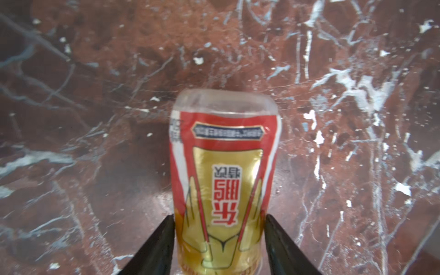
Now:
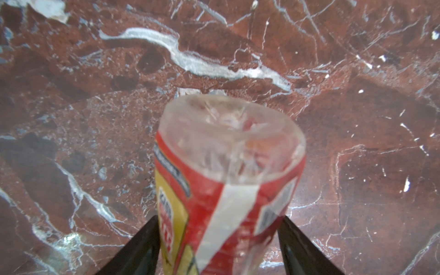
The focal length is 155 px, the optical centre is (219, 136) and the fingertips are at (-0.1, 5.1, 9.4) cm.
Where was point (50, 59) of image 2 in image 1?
out of view
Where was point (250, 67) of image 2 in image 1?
[18, 157]
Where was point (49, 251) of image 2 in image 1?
out of view
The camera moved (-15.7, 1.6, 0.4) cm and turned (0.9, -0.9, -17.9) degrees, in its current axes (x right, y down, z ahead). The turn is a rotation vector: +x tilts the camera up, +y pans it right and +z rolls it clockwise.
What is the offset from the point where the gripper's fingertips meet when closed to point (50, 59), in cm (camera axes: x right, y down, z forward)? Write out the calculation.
Same point in image 1: out of view, so can't triangulate
Estimated depth ≈ 9.3 cm
Right of the camera ≈ -10.2 cm
Down from the camera ≈ -4.4 cm
Offset = (right, down, depth) − fingertips = (-10.2, -4.4, 9.3) − (-0.1, 5.1, 9.4) = (-10.1, -9.5, -0.1) cm
Is that point where the fingertips would close? no
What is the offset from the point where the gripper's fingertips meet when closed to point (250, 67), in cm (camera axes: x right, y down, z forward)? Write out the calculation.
Same point in image 1: (18, 157)
Lens distortion: small
With the camera's turn undone = (18, 157) rotated by (-0.9, 0.9, 17.9) degrees = (27, 98)
Disparity in x = 27 − 250 = -223 px
Pixels from centre = 27 − 219 = -192 px
Depth = (focal length × move right − pixels from centre × move ahead) / disparity = (155 × (-15.7) − (-192) × 0.4) / (-223) = (-2433.5 − (-76.8)) / (-223) = -2356.7 / (-223) = 10.6 cm
Right of the camera ≈ 2.1 cm
Down from the camera ≈ -4.4 cm
Offset = (right, down, depth) − fingertips = (2.1, -4.4, 10.6) − (-0.1, 5.1, 9.4) = (2.2, -9.5, 1.2) cm
Is that point where the fingertips would close? no
